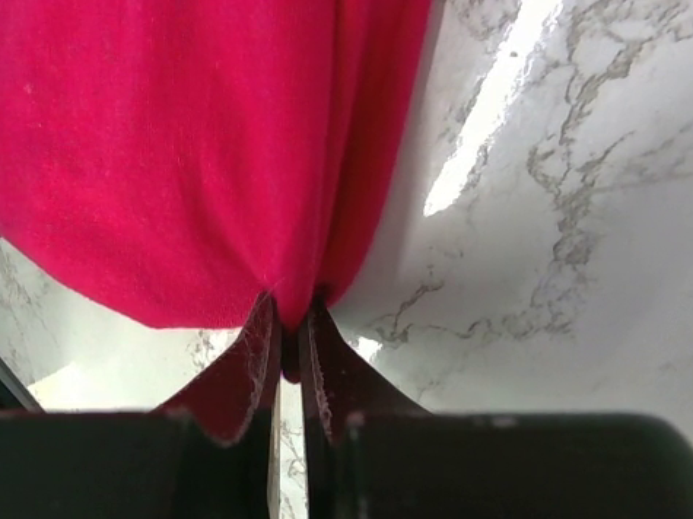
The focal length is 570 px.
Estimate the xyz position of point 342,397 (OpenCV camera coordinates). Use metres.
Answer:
(-0.001, 0.020, 0.084)

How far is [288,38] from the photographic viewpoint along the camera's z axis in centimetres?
11.2

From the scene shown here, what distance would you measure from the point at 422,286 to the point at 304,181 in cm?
3.6

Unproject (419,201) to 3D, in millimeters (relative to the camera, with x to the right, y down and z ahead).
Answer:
(16, -13, 125)

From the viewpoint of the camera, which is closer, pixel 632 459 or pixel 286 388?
pixel 632 459

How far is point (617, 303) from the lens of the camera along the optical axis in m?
0.109

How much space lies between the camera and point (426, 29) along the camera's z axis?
110mm

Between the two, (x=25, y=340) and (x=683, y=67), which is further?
(x=25, y=340)

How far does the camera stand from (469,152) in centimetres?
11.4

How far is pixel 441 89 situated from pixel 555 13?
0.024m

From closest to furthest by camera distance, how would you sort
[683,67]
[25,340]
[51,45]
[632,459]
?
1. [632,459]
2. [683,67]
3. [51,45]
4. [25,340]

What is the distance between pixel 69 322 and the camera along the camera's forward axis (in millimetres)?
244

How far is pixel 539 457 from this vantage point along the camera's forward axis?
3.4 centimetres

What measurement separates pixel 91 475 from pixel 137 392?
21.3 cm

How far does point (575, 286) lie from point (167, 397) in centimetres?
16.0

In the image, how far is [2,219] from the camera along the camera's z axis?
17.8 cm

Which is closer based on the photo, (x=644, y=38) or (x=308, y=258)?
(x=644, y=38)

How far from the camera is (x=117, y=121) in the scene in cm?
14.8

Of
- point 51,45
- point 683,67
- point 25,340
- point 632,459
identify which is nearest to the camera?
point 632,459

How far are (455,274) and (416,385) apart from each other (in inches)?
1.31

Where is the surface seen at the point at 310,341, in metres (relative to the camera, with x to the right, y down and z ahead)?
(-0.007, 0.016, 0.109)

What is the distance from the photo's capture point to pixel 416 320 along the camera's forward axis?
0.136 metres

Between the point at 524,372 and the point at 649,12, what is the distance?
0.237ft
